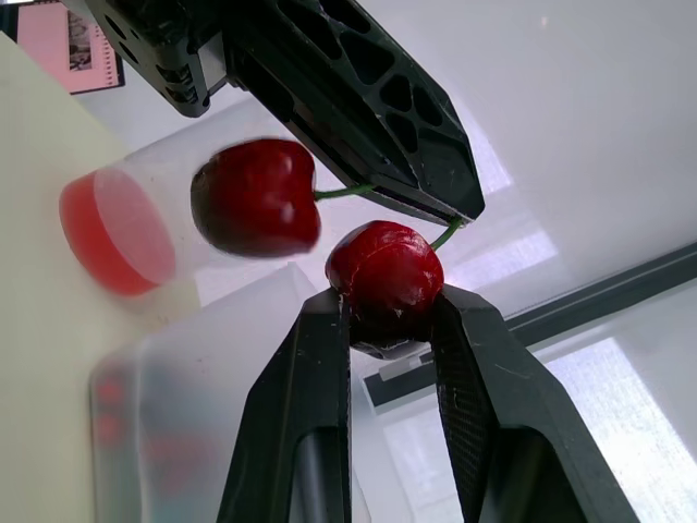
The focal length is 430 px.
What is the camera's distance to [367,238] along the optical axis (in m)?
0.09

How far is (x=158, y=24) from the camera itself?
9.3 centimetres

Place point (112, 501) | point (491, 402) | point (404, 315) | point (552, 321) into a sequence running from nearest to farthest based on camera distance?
point (491, 402) → point (404, 315) → point (112, 501) → point (552, 321)

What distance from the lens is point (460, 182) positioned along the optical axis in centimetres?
10.2

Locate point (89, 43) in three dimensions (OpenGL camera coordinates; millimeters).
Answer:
(-502, 422, -806)

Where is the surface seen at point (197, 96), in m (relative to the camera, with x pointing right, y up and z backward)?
(-0.042, 0.046, -0.117)

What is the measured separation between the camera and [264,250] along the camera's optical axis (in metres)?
0.10

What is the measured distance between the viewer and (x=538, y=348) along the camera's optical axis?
0.70m

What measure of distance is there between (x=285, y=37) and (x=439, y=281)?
0.210 feet

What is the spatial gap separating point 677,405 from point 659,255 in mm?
241

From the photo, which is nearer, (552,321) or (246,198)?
(246,198)

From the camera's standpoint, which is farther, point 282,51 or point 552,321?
point 552,321

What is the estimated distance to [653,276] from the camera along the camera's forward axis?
706 mm

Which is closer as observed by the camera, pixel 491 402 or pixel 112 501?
pixel 491 402

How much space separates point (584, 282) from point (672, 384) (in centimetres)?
19.9

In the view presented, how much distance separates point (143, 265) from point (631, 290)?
2.389ft

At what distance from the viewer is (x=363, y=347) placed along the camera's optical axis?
97 millimetres

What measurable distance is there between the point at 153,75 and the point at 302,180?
0.173 feet

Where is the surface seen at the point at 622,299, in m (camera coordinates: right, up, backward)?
(0.445, -0.059, -0.692)

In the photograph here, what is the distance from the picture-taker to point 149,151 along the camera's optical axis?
468 millimetres

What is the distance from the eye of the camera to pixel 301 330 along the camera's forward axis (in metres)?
0.07

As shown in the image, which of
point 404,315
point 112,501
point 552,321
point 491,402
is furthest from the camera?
point 552,321

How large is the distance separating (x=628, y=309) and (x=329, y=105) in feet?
2.51
